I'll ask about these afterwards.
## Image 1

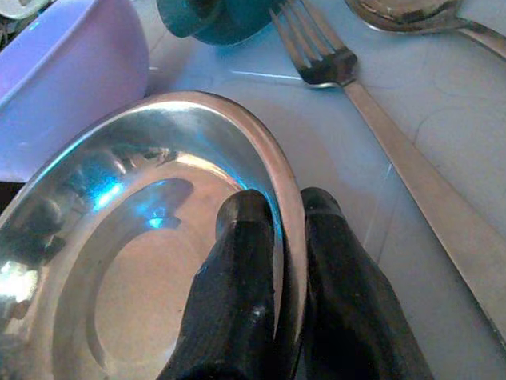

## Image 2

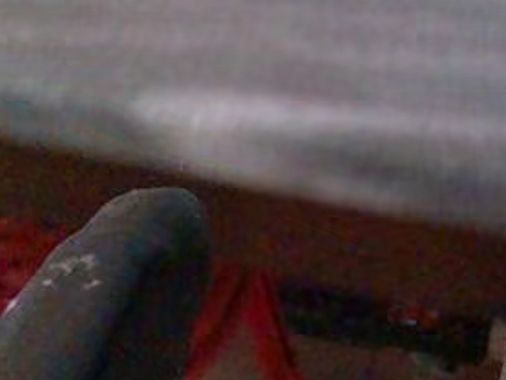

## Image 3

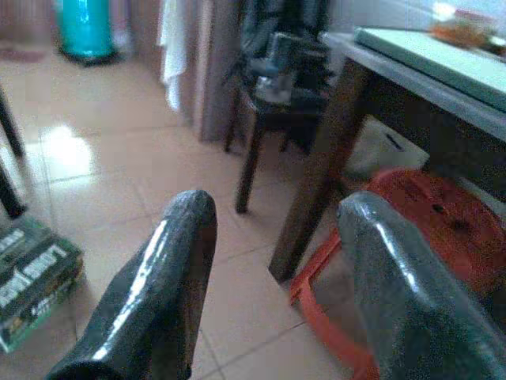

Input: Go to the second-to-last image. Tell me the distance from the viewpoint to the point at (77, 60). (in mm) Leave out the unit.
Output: 158
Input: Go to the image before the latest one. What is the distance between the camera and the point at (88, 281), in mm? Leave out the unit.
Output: 74
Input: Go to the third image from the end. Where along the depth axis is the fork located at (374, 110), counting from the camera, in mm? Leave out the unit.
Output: 112
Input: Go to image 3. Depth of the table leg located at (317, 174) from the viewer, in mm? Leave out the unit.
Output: 701
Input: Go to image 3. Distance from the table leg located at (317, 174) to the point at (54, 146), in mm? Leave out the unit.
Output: 1002
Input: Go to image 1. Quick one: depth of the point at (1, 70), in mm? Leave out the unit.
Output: 230
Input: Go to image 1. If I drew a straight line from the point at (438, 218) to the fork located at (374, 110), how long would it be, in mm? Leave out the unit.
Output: 45
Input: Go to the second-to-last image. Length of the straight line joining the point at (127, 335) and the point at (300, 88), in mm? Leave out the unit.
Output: 83
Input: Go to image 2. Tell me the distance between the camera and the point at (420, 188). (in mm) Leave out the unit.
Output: 129
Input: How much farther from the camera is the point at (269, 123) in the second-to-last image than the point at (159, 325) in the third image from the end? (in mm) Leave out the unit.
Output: 22
